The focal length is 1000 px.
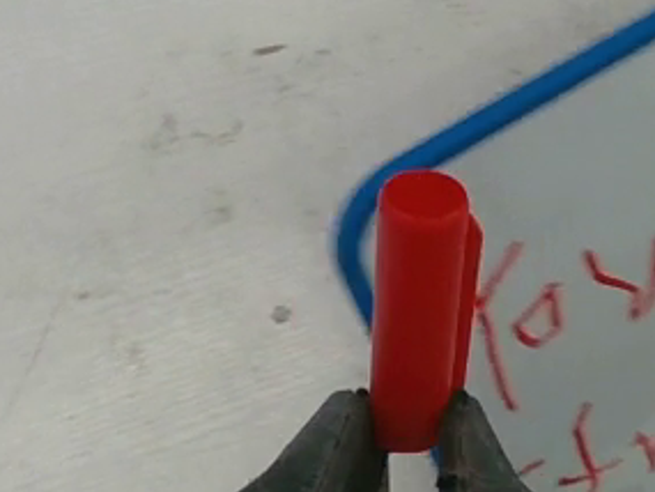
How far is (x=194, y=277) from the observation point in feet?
1.315

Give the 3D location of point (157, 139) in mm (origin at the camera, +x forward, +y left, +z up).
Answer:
(414, 67, 42)

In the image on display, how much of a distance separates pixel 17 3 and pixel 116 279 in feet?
0.402

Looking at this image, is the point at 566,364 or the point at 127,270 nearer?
the point at 566,364

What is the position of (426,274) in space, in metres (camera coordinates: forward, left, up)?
(0.121, -0.012, -0.004)

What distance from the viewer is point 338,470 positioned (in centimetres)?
10.7

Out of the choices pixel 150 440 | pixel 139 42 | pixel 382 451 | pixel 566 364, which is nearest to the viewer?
pixel 382 451

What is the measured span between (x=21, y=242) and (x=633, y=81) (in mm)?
263

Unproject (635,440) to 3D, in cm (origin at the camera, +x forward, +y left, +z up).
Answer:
(31.3, -10.1, -6.3)

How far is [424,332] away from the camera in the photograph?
12.6 centimetres

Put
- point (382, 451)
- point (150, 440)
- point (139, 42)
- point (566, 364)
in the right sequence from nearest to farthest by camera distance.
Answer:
point (382, 451)
point (566, 364)
point (150, 440)
point (139, 42)

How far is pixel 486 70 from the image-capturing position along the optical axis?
41.7 cm

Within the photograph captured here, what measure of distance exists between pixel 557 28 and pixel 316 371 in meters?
0.177

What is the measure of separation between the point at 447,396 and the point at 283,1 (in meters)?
0.318

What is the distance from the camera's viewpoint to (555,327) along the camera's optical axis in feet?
0.871

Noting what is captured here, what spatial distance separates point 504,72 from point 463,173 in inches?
8.16

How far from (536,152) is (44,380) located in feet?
0.783

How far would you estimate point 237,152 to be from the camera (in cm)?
41.2

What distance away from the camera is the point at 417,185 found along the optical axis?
0.397 ft

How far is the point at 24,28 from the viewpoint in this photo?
42.5cm

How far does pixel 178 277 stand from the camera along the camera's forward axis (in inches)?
15.79

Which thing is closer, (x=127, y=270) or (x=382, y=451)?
(x=382, y=451)
